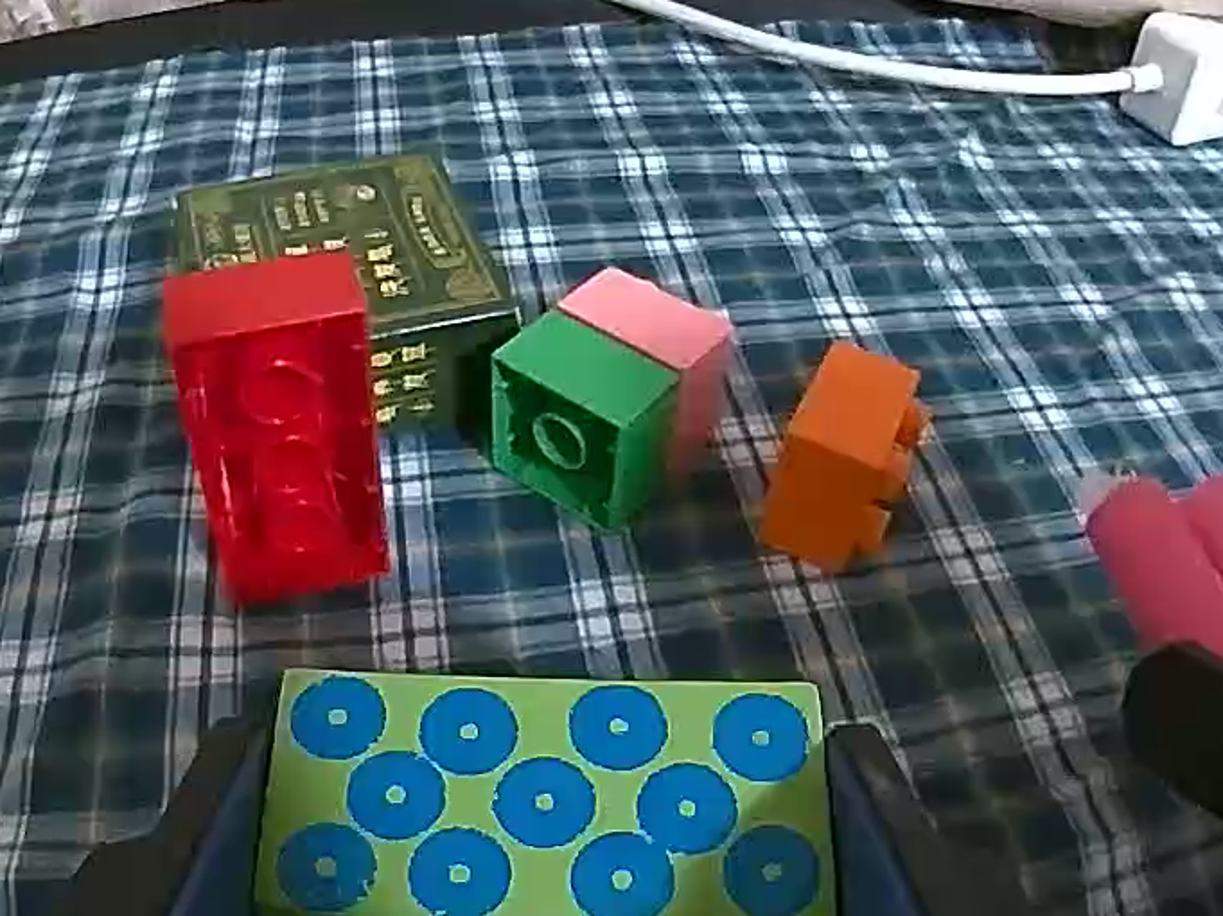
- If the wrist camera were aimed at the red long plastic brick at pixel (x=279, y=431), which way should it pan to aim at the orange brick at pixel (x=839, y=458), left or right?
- Right.
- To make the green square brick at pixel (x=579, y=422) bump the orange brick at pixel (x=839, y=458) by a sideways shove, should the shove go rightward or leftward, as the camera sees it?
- Rightward.
